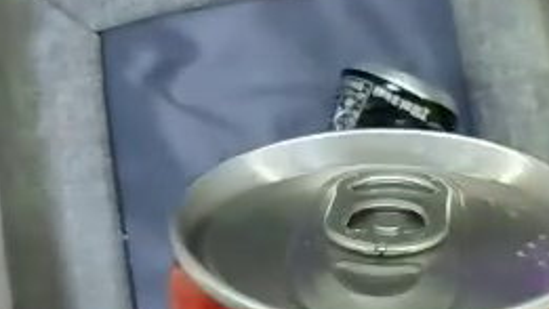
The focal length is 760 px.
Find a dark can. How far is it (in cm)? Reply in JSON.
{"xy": [377, 97], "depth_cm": 32.5}
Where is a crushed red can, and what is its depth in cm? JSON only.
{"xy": [383, 286], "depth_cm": 9.6}
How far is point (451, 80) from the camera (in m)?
0.326
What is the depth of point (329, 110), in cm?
33.7
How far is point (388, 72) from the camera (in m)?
0.327
